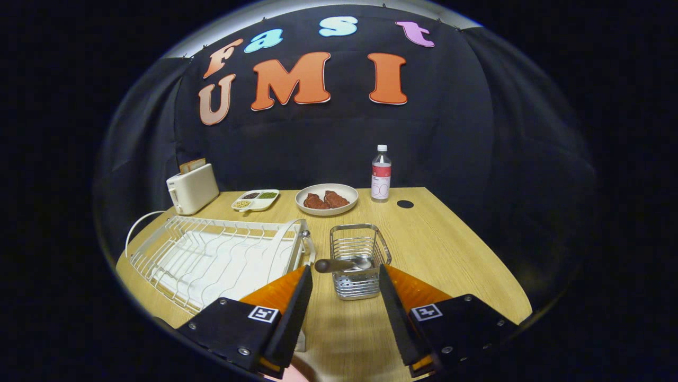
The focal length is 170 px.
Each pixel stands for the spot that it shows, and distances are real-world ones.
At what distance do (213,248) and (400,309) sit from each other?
1.295 feet

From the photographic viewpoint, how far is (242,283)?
0.723 ft

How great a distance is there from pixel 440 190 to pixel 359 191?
15.23 inches

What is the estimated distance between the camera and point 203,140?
636mm

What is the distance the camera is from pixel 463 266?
0.250 metres

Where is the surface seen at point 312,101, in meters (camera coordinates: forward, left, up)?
(0.564, 0.121, 0.423)

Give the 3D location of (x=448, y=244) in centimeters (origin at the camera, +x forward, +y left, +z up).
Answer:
(31.4, -22.6, -11.7)

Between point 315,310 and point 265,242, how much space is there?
0.198 metres

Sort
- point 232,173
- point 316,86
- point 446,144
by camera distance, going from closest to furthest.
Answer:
point 316,86, point 446,144, point 232,173

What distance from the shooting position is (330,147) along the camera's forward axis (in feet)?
2.104

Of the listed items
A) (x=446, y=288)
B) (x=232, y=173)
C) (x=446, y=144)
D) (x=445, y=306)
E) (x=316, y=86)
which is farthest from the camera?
(x=232, y=173)

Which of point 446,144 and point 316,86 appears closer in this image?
point 316,86

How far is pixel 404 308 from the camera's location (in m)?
0.072

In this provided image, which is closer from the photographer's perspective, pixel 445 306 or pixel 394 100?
pixel 445 306

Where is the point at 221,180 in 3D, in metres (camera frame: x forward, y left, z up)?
(0.728, 0.630, 0.103)

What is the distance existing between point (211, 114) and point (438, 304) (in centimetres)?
103.9

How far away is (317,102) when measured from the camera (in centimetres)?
56.6

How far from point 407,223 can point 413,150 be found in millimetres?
385

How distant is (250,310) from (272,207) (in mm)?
479

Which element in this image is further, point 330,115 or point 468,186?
point 468,186

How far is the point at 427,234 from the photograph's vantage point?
0.357 m

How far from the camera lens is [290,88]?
1.767ft

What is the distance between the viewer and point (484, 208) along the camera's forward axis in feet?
2.166
